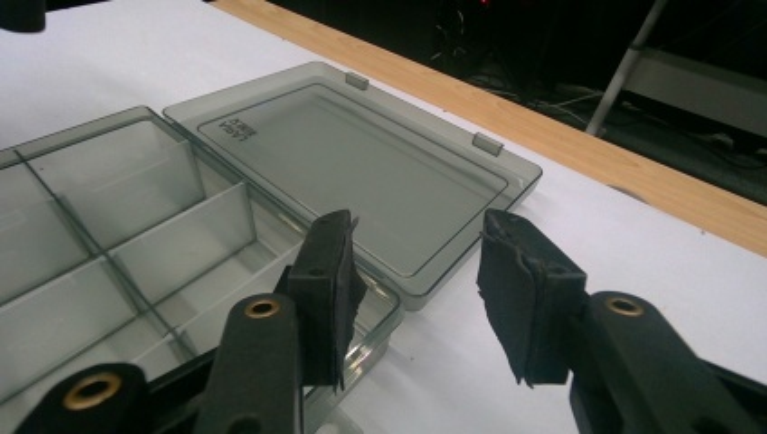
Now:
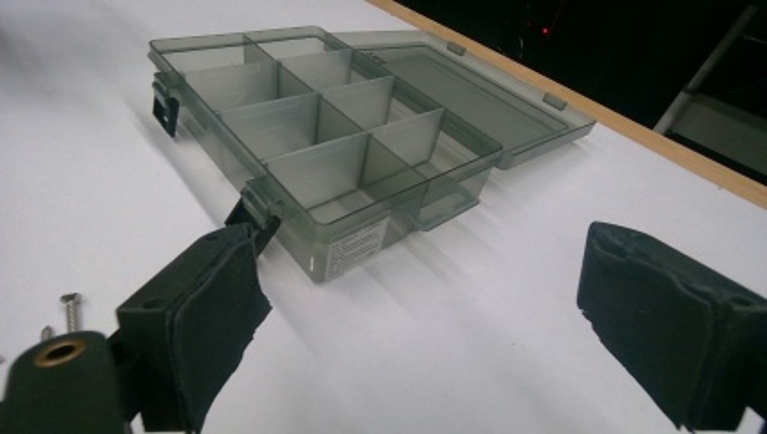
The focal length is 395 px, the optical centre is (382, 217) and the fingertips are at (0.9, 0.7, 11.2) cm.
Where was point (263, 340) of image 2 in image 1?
out of view
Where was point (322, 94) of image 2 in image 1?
[115, 257]
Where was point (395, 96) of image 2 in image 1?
[257, 203]
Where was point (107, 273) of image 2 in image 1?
out of view
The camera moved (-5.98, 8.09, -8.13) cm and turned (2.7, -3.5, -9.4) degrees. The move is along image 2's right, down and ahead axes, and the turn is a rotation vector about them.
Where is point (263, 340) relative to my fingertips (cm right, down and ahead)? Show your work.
In image 1: out of view, so can't triangulate
Depth ≈ 16.5 cm
Right of the camera = (x − centre x) × depth / focal length = (263 − 382) × 16.5 / 395 = -5.0 cm
Down from the camera = (y − centre y) × depth / focal length = (340 − 217) × 16.5 / 395 = 5.1 cm
From the fingertips = (right, down, depth) − fingertips = (-5.0, 5.1, 16.5) − (0.9, 0.7, 11.2) = (-5.9, 4.4, 5.3) cm
Is that point where the fingertips would close? no
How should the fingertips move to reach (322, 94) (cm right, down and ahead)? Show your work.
In image 1: (115, 257)
Lens distortion: small
With the camera's turn undone = (115, 257) rotated by (-2.7, 3.5, 9.4) degrees = (144, 233)
Parallax in x = 144 − 322 = -178 px
Pixels from centre = 144 − 382 = -238 px
Depth = (focal length × move right − pixels from centre × move ahead) / parallax = (395 × (-5.98) − (-238) × (-8.13)) / (-178) = (-2362.1 − 1934.94) / (-178) = -4297.04 / (-178) = 24.1 cm
Right of the camera = (x − centre x) × depth / focal length = (322 − 382) × 24.1 / 395 = -3.7 cm
Down from the camera = (y − centre y) × depth / focal length = (94 − 217) × 24.1 / 395 = -7.5 cm
From the fingertips = (right, down, depth) − fingertips = (-3.7, -7.5, 24.1) − (0.9, 0.7, 11.2) = (-4.6, -8.2, 12.9) cm
Is that point where the fingertips would close? no
